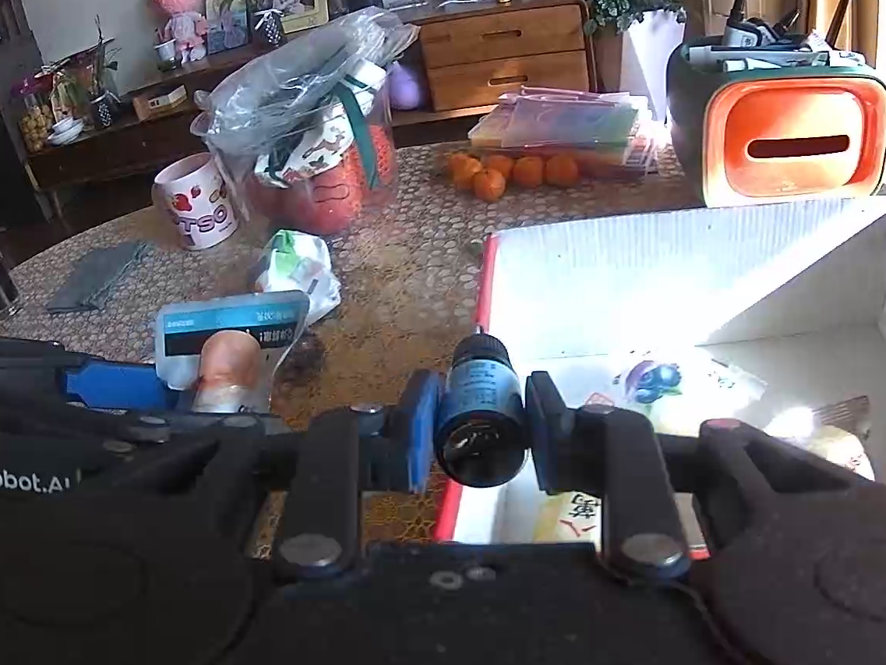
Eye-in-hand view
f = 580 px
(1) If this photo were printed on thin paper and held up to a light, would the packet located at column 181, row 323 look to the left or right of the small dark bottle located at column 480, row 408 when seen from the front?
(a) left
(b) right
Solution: (a)
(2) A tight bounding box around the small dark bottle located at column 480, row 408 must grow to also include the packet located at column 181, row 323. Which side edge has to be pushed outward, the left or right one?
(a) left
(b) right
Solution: (a)
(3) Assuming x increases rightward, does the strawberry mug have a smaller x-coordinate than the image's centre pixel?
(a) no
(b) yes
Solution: (b)
